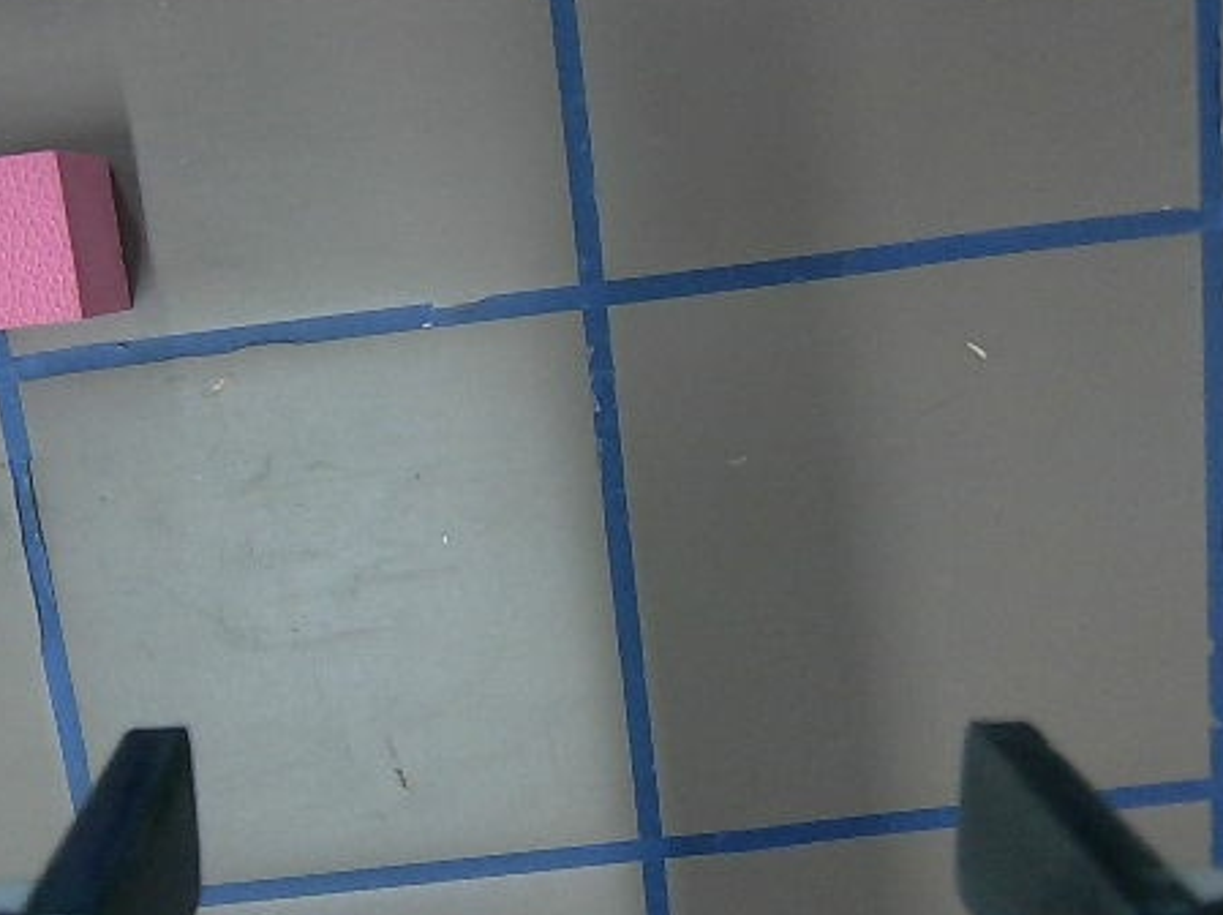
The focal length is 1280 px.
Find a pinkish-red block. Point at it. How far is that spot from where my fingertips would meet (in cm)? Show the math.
Where the fingertips would meet: pixel (577, 743), depth ≈ 15.9 cm
Pinkish-red block: pixel (6, 235), depth ≈ 44.2 cm
Forward = object depth - fingertip depth = 44.2 - 15.9 = 28.3 cm
Right of the fingertips ≈ -17.8 cm
Down from the fingertips ≈ -10.8 cm
Distance = √(forward² + right² + down²) = √(28.3² + (-17.8)² + (-10.8)²) = 35.1 cm
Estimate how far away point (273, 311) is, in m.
0.51
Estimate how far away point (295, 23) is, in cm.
48.6
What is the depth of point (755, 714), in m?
0.53
